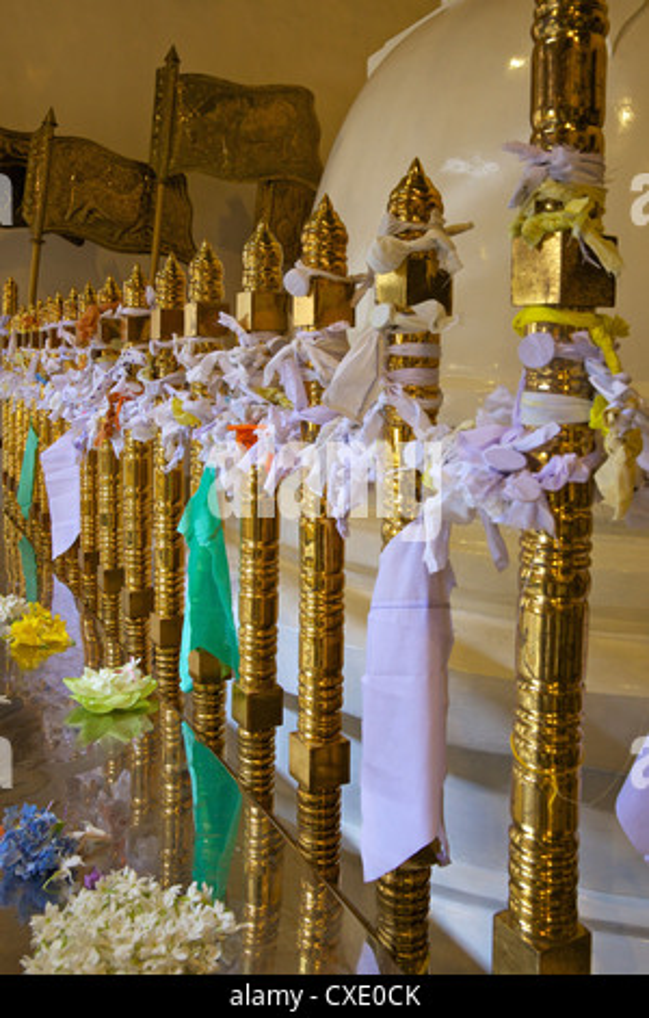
Input: Estimate the distance from the camera to the ornate gold finial located at (x=325, y=239). Reply in plain English.
Output: That's 1.40 m.
Input: Okay, the gold pillar base located at (x=537, y=954) versus point (x=355, y=490): which one's closer to the camera? Reply in plain English.
Output: Looks like the gold pillar base located at (x=537, y=954).
Input: how far between the white curtain-like cloth located at (x=405, y=707) and point (x=355, y=490)
Reply in plain English.
Output: approx 0.20 m
Input: Distance of the white curtain-like cloth located at (x=405, y=707) from the lens? Reply in plain English.
Output: Maybe 1.26 m.
Input: I need to know if point (x=518, y=475) is closer than 0.7 m to the camera. (Y/N)
Output: N
